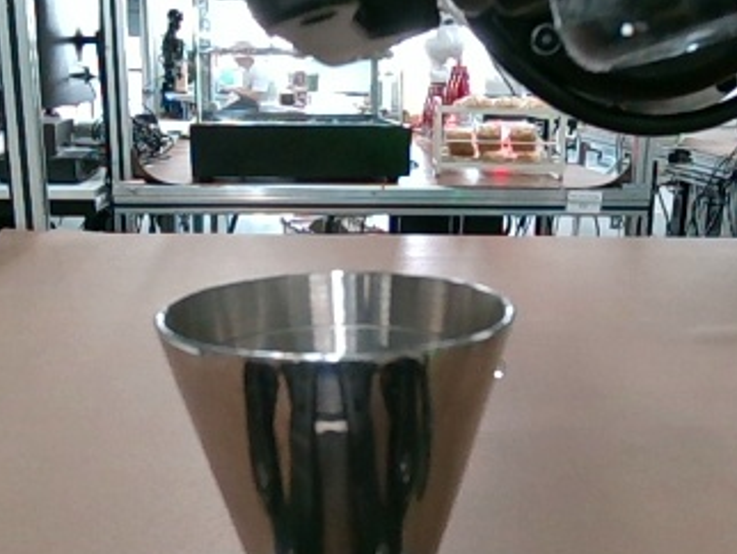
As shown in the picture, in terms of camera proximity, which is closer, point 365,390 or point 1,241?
point 365,390

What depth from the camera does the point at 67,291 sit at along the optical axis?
993 millimetres

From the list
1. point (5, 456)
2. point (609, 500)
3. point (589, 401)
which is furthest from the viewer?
point (589, 401)

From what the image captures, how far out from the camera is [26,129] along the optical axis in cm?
129.1

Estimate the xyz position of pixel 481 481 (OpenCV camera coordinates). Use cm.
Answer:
(7.1, 12.9, 54.8)

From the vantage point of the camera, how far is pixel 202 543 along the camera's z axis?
469 millimetres

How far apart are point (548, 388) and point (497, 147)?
63.34 inches

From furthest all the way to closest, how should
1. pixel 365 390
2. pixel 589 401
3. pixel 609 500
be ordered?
pixel 589 401 > pixel 609 500 > pixel 365 390

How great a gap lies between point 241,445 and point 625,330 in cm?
81.2

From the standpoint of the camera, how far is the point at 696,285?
3.556 feet

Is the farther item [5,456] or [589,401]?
[589,401]

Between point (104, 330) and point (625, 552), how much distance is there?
0.553 meters

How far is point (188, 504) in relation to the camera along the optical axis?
0.513 meters

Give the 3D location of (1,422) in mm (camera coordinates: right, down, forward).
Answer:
(-258, 103, 631)

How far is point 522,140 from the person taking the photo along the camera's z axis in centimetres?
225.8

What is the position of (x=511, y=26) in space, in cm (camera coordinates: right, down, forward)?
(3.4, -5.9, 21.3)

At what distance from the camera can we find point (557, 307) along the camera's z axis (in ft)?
3.158

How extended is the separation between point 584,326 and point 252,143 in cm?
120.7

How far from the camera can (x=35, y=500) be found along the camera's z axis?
1.699ft

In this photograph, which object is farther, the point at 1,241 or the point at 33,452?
the point at 1,241

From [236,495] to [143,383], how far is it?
0.619 meters

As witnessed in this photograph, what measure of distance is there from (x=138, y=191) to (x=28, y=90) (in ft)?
1.996

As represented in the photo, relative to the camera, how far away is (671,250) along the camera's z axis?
1298 mm
